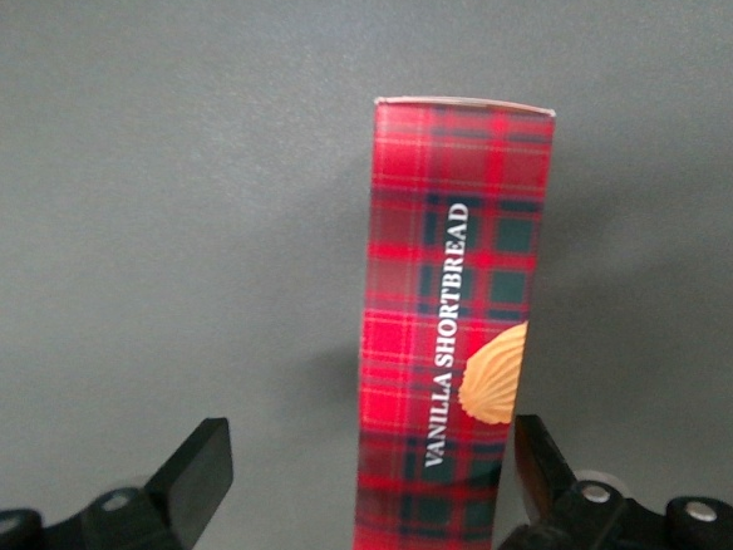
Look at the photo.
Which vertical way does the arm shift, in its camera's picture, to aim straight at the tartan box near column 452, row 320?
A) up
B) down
A) up
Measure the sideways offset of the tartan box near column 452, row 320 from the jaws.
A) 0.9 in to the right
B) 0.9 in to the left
A) 0.9 in to the right
